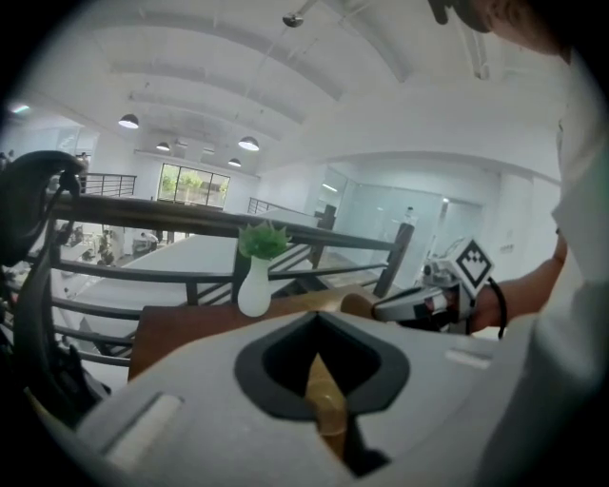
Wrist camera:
Point 296,204 lies at roughly 3.83 meters from the camera.
Relative to the camera, point 225,150 sits at a depth of 5.23 meters.
The distance separating point 225,150 and point 296,204 is roughly 4.77 meters.
From the viewpoint of this photo, point 228,242 is 1.82 meters away.
A straight line from point 228,242 to point 193,187 would be 5.89 meters long.
